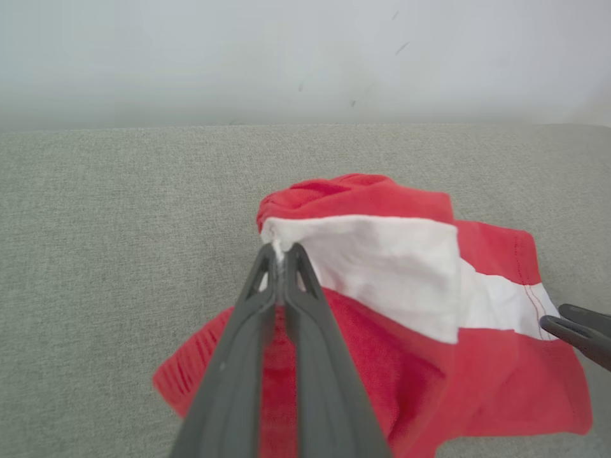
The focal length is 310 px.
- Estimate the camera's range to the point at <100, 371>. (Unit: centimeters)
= 14.6
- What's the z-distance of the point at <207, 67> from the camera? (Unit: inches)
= 13.2
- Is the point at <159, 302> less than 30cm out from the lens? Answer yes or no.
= Yes.
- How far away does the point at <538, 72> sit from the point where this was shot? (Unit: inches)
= 19.1
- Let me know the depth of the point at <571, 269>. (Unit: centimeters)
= 27.3
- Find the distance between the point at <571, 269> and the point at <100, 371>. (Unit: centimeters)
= 35.1
